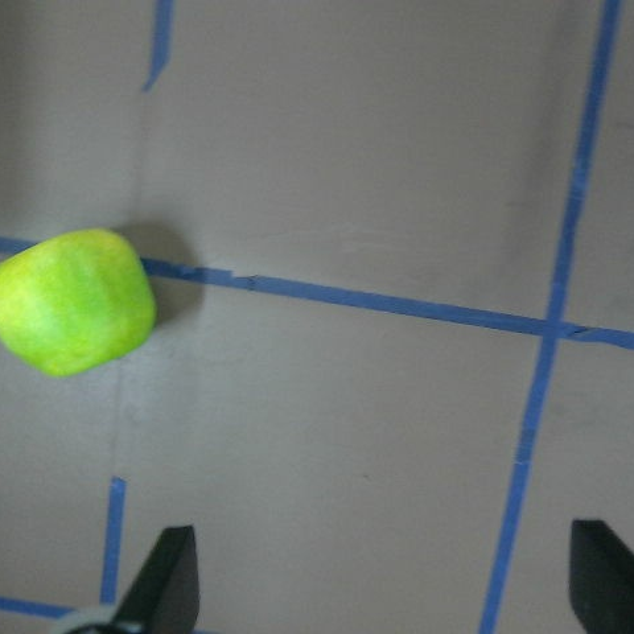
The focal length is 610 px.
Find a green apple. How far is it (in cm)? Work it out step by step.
Position in the image: (69, 303)
Edges: (44, 242), (94, 364)
Size in pixels = √((94 − 44)² + (364 − 242)²) = 132 px
Physical size ≈ 6.6 cm
Distance = focal length × physical size / size in pixels = 610 × 6.6 / 132 = 30.5 cm
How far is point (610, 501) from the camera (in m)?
0.376
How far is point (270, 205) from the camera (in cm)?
35.2
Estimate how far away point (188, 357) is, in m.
0.369
